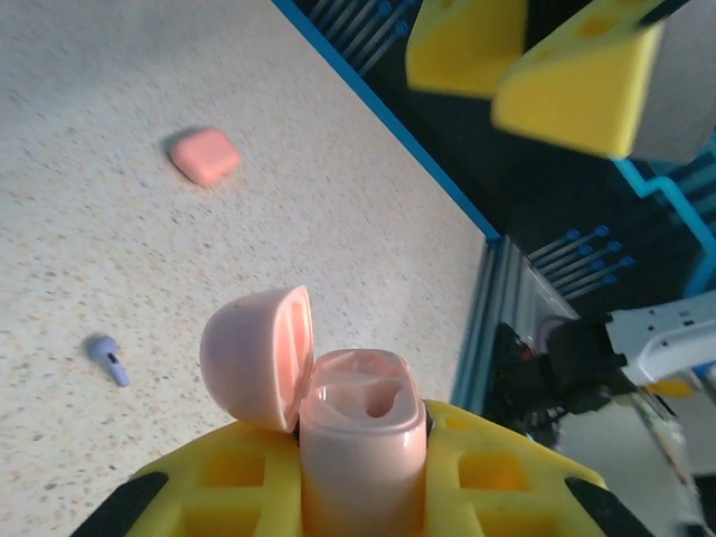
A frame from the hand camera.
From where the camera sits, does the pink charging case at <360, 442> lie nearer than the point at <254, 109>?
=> Yes
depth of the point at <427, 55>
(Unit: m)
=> Depth: 0.162 metres.
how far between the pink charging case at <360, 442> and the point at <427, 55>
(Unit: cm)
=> Just about 14.8 centimetres.
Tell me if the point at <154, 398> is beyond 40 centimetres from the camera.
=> No
